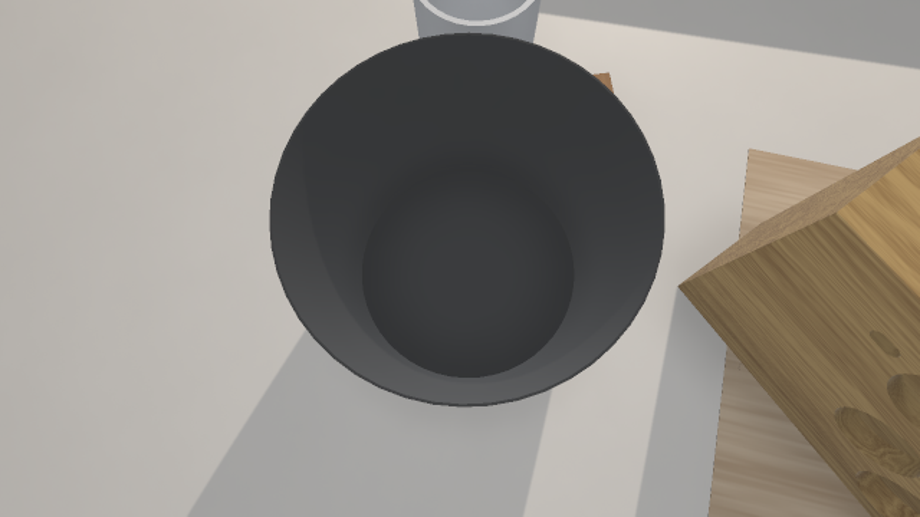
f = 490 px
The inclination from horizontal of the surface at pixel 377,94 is 86 degrees.
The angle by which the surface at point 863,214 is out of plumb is 90 degrees.
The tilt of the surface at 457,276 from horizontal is 0 degrees.
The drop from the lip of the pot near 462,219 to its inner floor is 12.6 cm.
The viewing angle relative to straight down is 14 degrees.
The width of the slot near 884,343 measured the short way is 0.7 cm.
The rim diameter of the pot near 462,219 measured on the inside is 16.1 cm.
